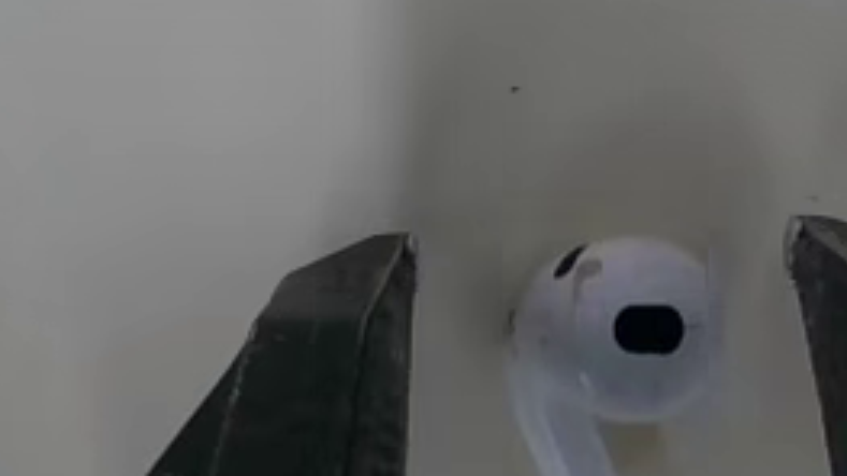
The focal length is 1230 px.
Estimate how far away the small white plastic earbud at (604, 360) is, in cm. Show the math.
Real size ≈ 2.3 cm
Opposite edges: (538, 471), (674, 245)
Apparent size = √((674 - 538)² + (471 - 245)²) = 264 px
Depth = focal length × real size / apparent size = 1230 × 2.3 / 264 = 10.7 cm
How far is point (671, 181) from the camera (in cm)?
10.6
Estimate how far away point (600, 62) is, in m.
0.104
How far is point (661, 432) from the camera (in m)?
0.108
